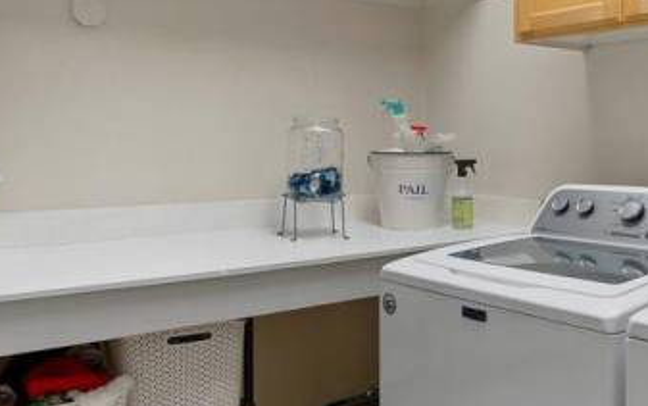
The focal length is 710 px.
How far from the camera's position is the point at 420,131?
7.99 ft

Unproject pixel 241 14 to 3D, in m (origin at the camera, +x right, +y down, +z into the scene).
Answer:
(-0.28, -0.67, 2.53)

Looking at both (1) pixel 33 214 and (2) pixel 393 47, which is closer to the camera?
(1) pixel 33 214

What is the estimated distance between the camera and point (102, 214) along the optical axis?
2.33m

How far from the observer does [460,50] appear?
2724 millimetres

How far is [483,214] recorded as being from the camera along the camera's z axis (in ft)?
8.74

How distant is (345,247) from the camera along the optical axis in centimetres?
210

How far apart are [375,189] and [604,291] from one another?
1402 mm

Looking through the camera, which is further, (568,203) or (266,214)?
(266,214)

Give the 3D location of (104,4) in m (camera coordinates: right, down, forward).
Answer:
(-0.66, -0.62, 2.31)

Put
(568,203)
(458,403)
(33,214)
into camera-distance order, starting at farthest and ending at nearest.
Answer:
(33,214)
(568,203)
(458,403)

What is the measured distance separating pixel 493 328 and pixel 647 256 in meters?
0.47

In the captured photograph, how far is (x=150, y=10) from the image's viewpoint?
2.38 meters

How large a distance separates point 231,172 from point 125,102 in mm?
414

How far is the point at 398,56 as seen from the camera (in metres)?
2.88

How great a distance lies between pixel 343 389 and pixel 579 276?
1.55 meters

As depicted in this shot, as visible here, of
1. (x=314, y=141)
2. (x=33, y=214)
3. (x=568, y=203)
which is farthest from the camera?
(x=314, y=141)

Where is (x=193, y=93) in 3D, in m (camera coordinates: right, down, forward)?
(-0.42, -0.37, 2.47)

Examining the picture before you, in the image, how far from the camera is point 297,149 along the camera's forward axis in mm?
2653

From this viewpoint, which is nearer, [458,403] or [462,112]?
[458,403]

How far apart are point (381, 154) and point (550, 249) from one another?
32.4 inches

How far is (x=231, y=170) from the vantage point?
2554 mm

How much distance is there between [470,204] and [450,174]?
191 millimetres
